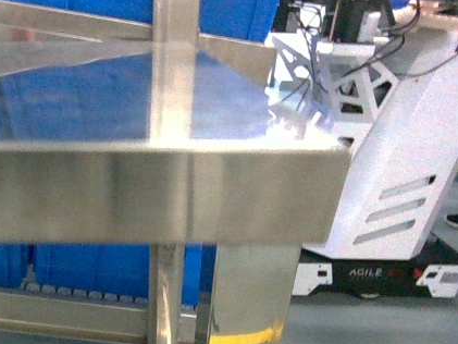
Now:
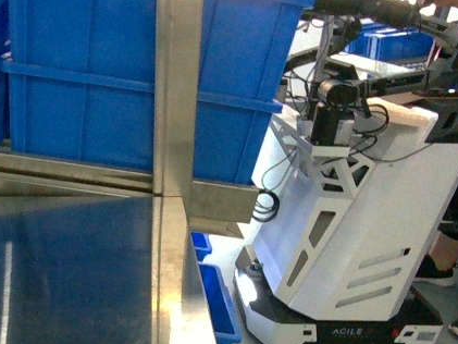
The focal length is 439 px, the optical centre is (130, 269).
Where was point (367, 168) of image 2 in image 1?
[389, 85]
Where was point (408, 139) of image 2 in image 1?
[437, 48]
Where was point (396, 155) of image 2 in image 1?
[423, 67]
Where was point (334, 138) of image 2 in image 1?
[358, 35]
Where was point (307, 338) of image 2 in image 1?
[322, 279]
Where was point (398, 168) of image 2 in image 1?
[424, 83]
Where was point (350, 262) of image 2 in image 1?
[370, 192]
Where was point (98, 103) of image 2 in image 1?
out of view
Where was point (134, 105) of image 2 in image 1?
out of view
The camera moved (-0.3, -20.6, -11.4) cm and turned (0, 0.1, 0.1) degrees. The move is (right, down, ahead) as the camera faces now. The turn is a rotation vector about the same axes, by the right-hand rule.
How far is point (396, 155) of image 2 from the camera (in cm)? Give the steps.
Same point in image 1: (423, 67)
Lens distortion: small
Corrected for the turn = (423, 67) rotated by (0, -0.1, -0.1) degrees = (422, 67)
Shift in y = 67 - 155 = -88 px
Pixels from centre = 67 - 269 = -202 px
Depth = (focal length × move down - pixels from centre × move ahead) / shift = (439 × (-20.6) - (-202) × (-11.4)) / (-88) = (-9043.4 - 2302.8) / (-88) = -11346.2 / (-88) = 128.9 cm
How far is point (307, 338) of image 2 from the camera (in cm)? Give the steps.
Same point in image 1: (322, 279)
Lens distortion: small
Corrected for the turn = (322, 279) rotated by (0, -0.1, -0.1) degrees = (321, 279)
Shift in y = 279 - 338 = -59 px
Pixels from centre = 279 - 269 = 10 px
Depth = (focal length × move down - pixels from centre × move ahead) / shift = (439 × (-20.6) - 10 × (-11.4)) / (-59) = (-9043.4 - (-114)) / (-59) = -8929.4 / (-59) = 151.3 cm
